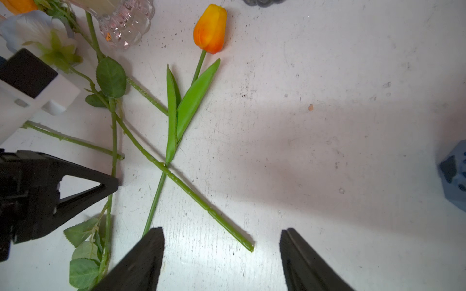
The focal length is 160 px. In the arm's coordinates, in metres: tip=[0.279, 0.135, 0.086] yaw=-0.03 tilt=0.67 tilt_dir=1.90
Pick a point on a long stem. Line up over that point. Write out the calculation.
Long stem: at (62, 137)
Spot straight below the gripper: (246, 209)
Gap right in the picture ≈ -0.291 m
Gap up in the picture ≈ 0.083 m
Picture right, in the arm's axes = (cos(yaw), sin(yaw)) = (cos(-0.03), sin(-0.03)) = (1.000, -0.030)
Picture up, in the arm's axes = (-sin(yaw), cos(yaw)) = (0.030, 1.000)
Move = gap right * picture right + gap up * picture up = -0.291 * (1.000, -0.030) + 0.083 * (0.030, 1.000) = (-0.289, 0.092) m
Goal = tip + move = (0.279, 0.135) + (-0.289, 0.092) = (-0.010, 0.227) m
Length of the move = sqrt((-0.289)^2 + 0.092^2) = 0.303 m
Already lined up (within 0.02 m)? 0.303 >= 0.02, so no
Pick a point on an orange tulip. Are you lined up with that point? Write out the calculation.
Orange tulip: at (209, 29)
Spot straight below the gripper: (246, 209)
Gap right in the picture ≈ -0.032 m
Gap up in the picture ≈ 0.176 m
Picture right, in the arm's axes = (cos(yaw), sin(yaw)) = (cos(-0.03), sin(-0.03)) = (1.000, -0.030)
Picture up, in the arm's axes = (-sin(yaw), cos(yaw)) = (0.030, 1.000)
Move = gap right * picture right + gap up * picture up = -0.032 * (1.000, -0.030) + 0.176 * (0.030, 1.000) = (-0.027, 0.177) m
Goal = tip + move = (0.279, 0.135) + (-0.027, 0.177) = (0.252, 0.312) m
Length of the move = sqrt((-0.027)^2 + 0.177^2) = 0.179 m
Lined up (within 0.02 m)? 0.179 >= 0.02, so no
